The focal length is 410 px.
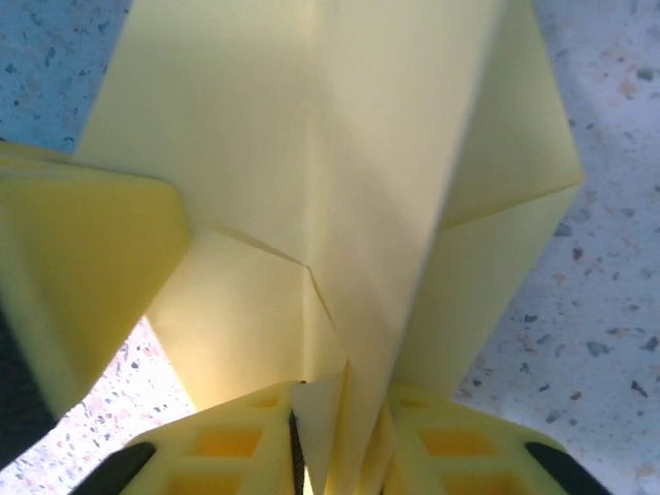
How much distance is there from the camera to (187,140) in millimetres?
96

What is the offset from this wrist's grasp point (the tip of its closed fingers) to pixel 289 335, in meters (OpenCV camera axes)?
(-0.012, -0.014, 0.004)

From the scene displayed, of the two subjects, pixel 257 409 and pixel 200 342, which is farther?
pixel 200 342

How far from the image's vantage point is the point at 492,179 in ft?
0.265

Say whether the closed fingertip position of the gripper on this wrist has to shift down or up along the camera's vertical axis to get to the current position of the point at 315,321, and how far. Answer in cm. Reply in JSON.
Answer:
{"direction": "up", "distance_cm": 1.9}

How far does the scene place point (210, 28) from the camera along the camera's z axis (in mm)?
91

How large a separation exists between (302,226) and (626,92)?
70mm

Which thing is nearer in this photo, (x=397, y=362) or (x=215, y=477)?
(x=215, y=477)

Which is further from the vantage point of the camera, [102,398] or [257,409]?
[102,398]

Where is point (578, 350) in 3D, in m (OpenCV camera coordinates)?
(0.053, 0.021, 0.086)

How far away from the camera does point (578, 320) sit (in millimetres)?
85

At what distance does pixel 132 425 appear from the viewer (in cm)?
12.0

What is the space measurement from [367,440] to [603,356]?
5.4 centimetres

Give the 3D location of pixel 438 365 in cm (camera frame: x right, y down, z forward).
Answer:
(2.4, 2.6, 9.1)

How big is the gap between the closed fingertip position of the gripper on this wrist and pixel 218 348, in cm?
3.3

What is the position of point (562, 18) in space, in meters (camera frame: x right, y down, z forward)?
(0.044, -0.044, 0.076)

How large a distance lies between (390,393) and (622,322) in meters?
0.051

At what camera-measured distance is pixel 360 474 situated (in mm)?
78

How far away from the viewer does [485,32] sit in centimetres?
7.6

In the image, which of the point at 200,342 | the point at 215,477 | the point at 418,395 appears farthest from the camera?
the point at 200,342

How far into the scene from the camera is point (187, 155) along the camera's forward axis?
9.7 cm

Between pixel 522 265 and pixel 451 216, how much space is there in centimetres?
1.9

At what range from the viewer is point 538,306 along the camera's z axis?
87mm

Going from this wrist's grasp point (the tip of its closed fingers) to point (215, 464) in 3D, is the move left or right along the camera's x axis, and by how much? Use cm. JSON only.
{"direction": "left", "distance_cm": 1.8}

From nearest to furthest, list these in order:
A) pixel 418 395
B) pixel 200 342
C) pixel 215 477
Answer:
pixel 215 477
pixel 418 395
pixel 200 342

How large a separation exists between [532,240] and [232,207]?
67 millimetres

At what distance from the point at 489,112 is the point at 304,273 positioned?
52 mm
